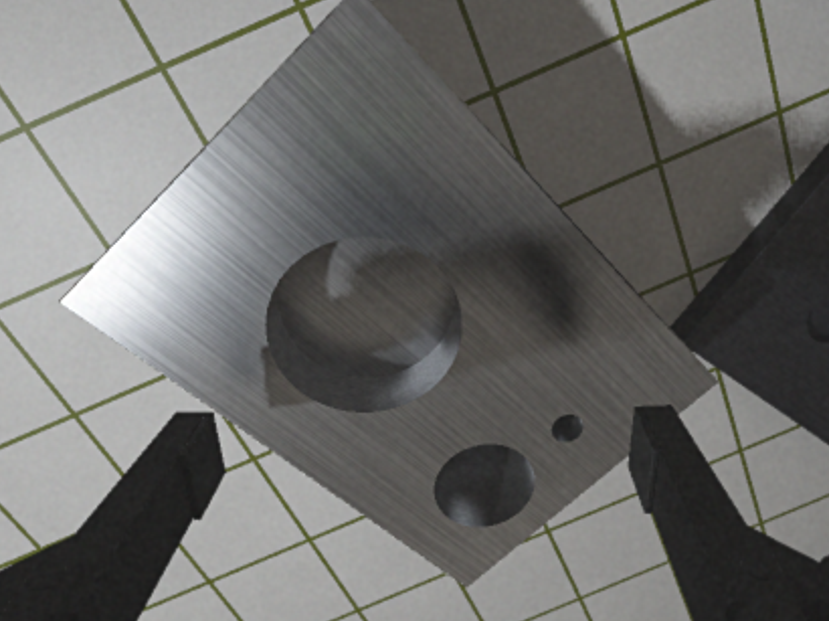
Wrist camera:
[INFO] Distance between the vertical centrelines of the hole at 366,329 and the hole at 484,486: 5.9 centimetres
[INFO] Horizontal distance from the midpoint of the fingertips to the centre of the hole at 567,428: 4.4 centimetres
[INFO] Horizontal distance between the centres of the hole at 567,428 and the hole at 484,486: 2.9 centimetres
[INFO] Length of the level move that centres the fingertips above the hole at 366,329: 2.0 centimetres
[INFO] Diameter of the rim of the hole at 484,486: 2.9 centimetres
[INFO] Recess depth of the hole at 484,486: 2.7 centimetres
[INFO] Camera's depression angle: 66°
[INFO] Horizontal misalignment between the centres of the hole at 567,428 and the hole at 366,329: 6.2 centimetres
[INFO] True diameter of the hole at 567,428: 0.9 centimetres
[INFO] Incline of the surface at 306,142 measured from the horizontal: 0°
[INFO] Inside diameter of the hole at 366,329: 4.8 centimetres
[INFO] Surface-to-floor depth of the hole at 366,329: 1.8 centimetres
